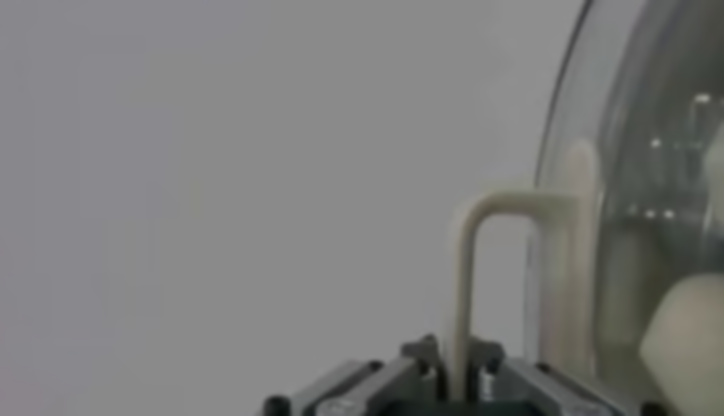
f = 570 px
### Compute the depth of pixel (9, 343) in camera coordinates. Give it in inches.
The camera's distance to pixel (9, 343) comes out to 20.2 in.

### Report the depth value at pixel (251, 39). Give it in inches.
The camera's distance to pixel (251, 39) comes out to 20.1 in.

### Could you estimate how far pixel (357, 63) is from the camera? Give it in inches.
Pixel (357, 63) sits 19.9 in from the camera.

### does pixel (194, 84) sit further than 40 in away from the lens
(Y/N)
N

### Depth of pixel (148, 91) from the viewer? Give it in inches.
Along the camera's viewing axis, pixel (148, 91) is 20.3 in out.

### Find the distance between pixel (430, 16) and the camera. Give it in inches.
From the lens, pixel (430, 16) is about 19.8 in away.

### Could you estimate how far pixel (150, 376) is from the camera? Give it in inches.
The depth of pixel (150, 376) is 20.1 in.

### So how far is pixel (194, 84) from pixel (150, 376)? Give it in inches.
The vector from pixel (194, 84) to pixel (150, 376) has a length of 10.0 in.

